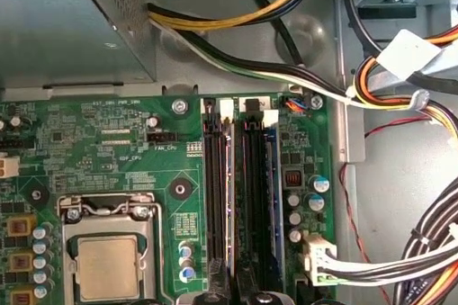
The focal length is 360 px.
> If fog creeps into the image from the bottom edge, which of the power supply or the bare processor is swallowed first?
the bare processor
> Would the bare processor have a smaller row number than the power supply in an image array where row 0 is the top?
no
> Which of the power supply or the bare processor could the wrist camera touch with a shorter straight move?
the power supply
